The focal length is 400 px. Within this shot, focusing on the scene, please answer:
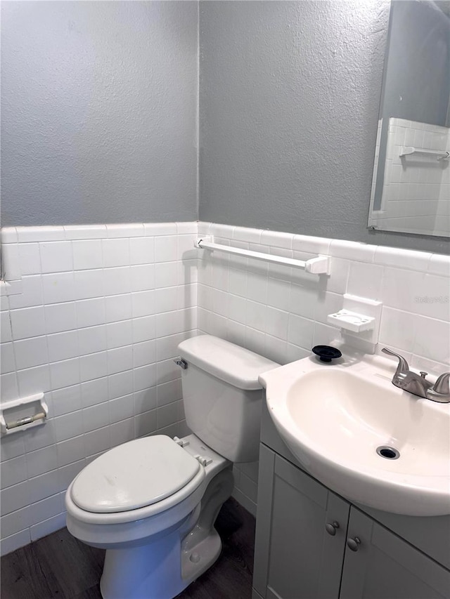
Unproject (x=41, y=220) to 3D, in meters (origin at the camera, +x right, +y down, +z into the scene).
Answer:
(-0.63, -0.27, 1.38)

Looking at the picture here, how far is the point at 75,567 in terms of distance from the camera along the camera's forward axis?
147 centimetres

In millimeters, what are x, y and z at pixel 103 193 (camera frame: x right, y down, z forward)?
(-453, -397, 1496)

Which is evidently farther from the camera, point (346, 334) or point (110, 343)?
point (110, 343)

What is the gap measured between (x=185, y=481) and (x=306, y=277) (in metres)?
0.76

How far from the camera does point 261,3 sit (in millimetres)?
1362

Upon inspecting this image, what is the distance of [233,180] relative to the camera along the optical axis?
5.17ft

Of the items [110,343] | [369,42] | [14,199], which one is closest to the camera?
[369,42]

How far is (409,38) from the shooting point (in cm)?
103

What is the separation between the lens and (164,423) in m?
1.87

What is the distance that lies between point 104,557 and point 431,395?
1325 mm

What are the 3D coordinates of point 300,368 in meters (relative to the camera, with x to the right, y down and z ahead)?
(0.22, 0.20, 1.15)

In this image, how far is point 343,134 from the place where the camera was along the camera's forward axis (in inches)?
46.6

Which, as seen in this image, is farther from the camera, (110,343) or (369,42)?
(110,343)

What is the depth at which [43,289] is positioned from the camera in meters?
1.41

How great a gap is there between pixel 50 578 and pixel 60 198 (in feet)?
4.43

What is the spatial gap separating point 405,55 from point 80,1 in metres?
1.04

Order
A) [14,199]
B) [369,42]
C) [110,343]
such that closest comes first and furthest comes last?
[369,42] < [14,199] < [110,343]

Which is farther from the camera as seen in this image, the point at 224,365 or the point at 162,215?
the point at 162,215

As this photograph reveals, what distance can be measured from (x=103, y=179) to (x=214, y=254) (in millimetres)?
527

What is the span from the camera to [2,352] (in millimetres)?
1360

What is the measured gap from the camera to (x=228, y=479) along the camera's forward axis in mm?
1545

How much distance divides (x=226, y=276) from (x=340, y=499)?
0.96 meters
